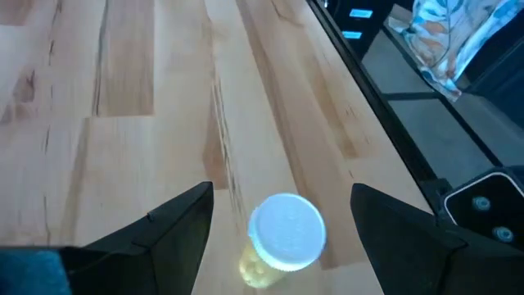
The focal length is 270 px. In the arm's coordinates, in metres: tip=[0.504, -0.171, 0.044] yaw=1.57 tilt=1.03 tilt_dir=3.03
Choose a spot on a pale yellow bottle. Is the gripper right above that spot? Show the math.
Pale yellow bottle: at (286, 233)
Where the gripper would land: (288, 196)
Error right in the image ≈ -0.003 m
Error up in the image ≈ -0.019 m
Image right, in the arm's axes = (cos(yaw), sin(yaw)) = (cos(1.57), sin(1.57)) = (0.001, 1.000)
Image up, in the arm's axes = (-sin(yaw), cos(yaw)) = (-1.000, 0.001)
Move = error right × image right + error up × image up = -0.003 × (0.001, 1.000) + (-0.019) × (-1.000, 0.001) = (0.019, -0.003) m
New position = tip + move = (0.504, -0.171) + (0.019, -0.003) = (0.523, -0.174) m
Length of the move = √(0.019² + (-0.003)²) = 0.019 m
Lined up (within 0.02 m)? 0.019 < 0.02, so yes
